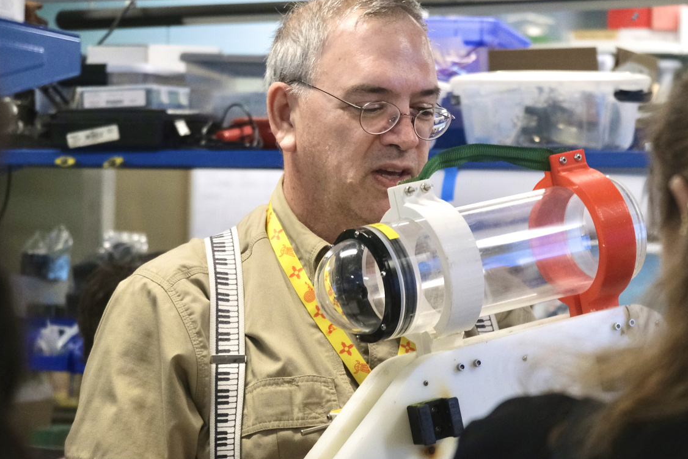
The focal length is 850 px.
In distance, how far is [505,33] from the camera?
245cm

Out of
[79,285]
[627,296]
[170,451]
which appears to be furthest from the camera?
[79,285]

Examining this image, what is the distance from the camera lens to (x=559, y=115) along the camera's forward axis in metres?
2.10

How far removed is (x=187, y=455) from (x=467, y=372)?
48 cm

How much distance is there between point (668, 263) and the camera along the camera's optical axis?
2.40 ft

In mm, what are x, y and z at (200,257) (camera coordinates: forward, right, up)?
(1366, -227, -44)

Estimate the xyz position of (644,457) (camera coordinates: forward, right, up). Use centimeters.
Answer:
(65, 23, -18)

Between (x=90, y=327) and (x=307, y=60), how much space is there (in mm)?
1224

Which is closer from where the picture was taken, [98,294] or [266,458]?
[266,458]

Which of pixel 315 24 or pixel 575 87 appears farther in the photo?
pixel 575 87

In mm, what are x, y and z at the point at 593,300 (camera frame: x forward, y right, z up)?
(1089, 325, -92)

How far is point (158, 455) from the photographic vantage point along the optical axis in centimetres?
122

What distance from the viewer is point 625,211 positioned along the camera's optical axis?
106 cm

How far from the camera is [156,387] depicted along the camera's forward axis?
1.24 m

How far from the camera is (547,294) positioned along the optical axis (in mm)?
1159

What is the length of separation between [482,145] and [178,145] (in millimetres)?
1560

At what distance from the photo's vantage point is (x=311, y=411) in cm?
126

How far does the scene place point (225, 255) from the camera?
4.43 feet

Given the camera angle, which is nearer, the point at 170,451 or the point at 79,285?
the point at 170,451

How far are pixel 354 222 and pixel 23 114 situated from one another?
5.20 ft

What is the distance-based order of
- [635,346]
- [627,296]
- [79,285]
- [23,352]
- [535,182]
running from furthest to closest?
1. [79,285]
2. [535,182]
3. [627,296]
4. [635,346]
5. [23,352]

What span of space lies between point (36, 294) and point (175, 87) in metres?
0.99

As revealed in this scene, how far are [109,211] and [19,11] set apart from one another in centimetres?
199
